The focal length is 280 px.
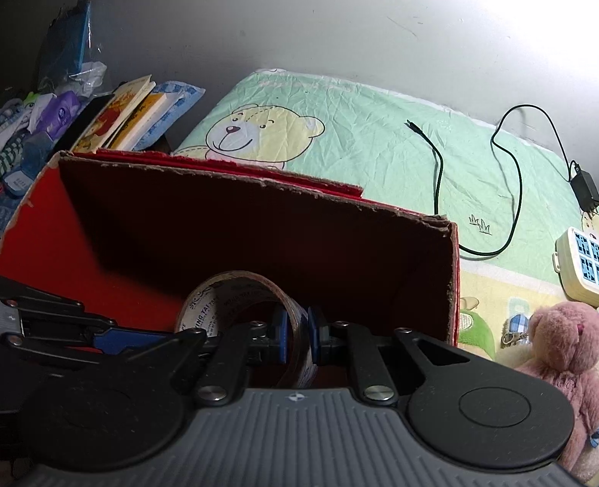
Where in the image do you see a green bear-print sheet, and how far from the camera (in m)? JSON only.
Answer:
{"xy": [336, 131], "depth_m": 0.367}

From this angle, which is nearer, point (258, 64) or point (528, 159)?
point (528, 159)

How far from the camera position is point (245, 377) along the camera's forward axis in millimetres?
65

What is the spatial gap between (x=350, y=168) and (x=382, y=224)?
0.664 ft

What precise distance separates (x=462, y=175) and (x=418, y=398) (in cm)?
36.2

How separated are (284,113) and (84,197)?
0.965 ft

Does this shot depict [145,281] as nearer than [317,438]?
No

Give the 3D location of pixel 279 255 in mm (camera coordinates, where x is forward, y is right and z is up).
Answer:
(200, -14, -9)

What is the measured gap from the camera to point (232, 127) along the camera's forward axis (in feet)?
1.222

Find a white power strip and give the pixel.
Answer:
(580, 261)

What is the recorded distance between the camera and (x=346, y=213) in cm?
14.6

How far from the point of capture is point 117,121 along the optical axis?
35.8 cm

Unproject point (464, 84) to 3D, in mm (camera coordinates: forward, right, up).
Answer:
(373, 284, 272)

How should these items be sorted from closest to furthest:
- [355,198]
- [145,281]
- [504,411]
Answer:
[504,411] < [355,198] < [145,281]

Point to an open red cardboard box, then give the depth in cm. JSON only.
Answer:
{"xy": [240, 219], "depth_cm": 17.4}

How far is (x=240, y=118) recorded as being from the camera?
0.383m

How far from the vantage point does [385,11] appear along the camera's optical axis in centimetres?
32.1

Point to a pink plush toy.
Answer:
(557,349)

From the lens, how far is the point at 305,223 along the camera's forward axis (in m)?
0.162

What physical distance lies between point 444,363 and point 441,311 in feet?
0.169

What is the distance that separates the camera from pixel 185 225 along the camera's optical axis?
0.648 ft
